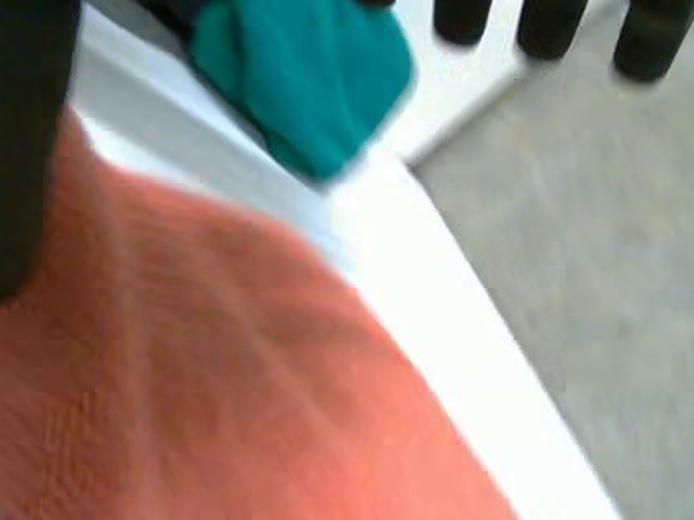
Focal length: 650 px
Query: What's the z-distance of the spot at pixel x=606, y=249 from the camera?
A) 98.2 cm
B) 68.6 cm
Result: B
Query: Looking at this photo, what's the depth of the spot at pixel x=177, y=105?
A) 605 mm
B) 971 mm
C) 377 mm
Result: C
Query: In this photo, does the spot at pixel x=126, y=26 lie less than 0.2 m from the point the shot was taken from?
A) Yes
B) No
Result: B
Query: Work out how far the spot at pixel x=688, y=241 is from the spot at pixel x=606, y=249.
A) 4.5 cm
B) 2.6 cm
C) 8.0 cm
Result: C
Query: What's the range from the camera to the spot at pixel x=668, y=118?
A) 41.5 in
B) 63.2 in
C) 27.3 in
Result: C
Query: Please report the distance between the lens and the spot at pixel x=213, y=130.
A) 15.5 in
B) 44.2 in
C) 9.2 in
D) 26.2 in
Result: A
